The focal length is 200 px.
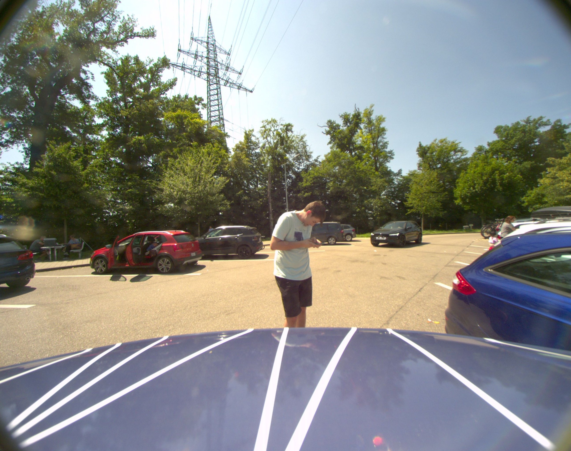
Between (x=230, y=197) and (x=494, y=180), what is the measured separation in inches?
1229

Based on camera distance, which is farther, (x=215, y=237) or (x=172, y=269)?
(x=215, y=237)

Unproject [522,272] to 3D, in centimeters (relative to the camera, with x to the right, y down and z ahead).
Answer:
(167, 32, 143)

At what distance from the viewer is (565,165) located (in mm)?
14411

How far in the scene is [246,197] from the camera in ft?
78.1

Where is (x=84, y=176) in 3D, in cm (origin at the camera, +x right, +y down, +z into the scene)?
(-1236, -316, 1227)

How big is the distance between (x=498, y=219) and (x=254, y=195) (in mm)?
46649

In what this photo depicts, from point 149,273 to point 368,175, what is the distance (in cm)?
2989

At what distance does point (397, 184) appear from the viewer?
3637cm

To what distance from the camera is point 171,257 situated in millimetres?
6807

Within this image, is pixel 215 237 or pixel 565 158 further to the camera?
pixel 565 158

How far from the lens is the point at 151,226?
66.7 ft

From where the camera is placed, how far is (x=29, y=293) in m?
5.66

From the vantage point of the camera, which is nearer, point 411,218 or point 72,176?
point 72,176

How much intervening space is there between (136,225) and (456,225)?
49981mm

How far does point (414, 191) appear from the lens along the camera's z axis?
2695 cm

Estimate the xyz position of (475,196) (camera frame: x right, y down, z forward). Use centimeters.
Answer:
(2354, -393, 2505)

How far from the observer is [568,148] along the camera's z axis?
1383cm

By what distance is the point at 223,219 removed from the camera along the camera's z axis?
18978 millimetres

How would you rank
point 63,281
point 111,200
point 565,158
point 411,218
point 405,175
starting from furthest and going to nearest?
point 405,175 > point 411,218 > point 111,200 > point 565,158 > point 63,281

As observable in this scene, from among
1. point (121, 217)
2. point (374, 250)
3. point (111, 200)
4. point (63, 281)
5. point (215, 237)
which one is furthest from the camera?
point (111, 200)

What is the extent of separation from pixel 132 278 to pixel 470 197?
34.3 m

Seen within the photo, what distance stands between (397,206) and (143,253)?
1578 inches
